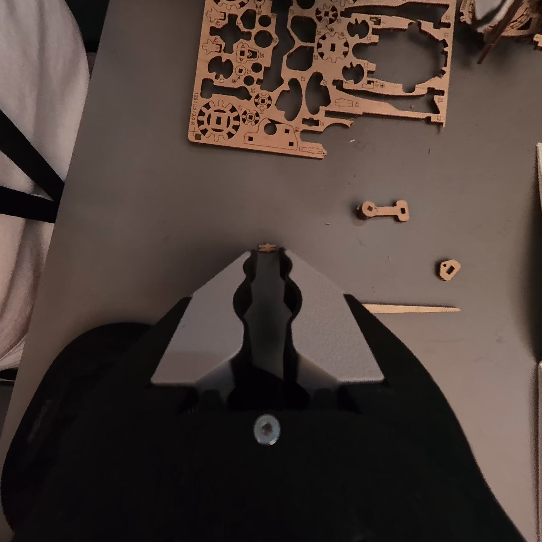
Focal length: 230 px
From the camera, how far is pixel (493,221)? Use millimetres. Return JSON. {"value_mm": 155}
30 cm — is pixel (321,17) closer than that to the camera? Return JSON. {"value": true}
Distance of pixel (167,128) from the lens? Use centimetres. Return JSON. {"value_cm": 17.2}
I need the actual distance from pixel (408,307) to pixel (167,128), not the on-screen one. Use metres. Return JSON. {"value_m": 0.214}
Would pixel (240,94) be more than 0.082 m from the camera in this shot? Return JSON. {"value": true}
